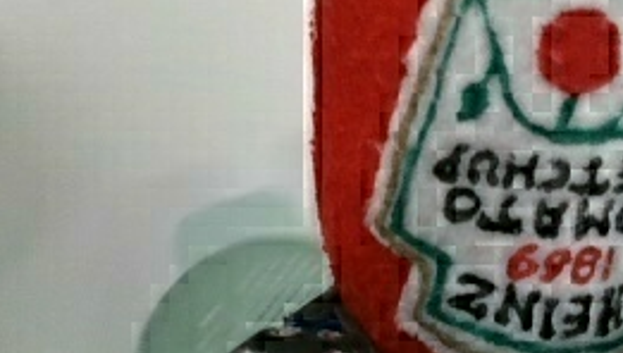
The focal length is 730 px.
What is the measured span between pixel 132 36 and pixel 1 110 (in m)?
0.083

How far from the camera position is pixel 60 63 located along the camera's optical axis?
1.369ft

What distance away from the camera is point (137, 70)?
422 millimetres

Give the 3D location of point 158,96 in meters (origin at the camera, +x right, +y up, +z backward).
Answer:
(-0.087, 0.046, -0.424)

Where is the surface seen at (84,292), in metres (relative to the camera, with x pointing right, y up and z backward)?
(-0.130, -0.066, -0.425)

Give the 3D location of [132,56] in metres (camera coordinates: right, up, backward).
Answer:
(-0.102, 0.069, -0.422)

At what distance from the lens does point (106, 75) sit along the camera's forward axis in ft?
1.379

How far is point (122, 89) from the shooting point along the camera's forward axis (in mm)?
421

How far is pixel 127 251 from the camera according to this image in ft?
1.397

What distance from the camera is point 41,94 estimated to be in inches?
16.41

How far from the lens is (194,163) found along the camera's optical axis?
16.79 inches

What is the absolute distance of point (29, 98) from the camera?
0.416 meters

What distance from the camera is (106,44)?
0.420 metres
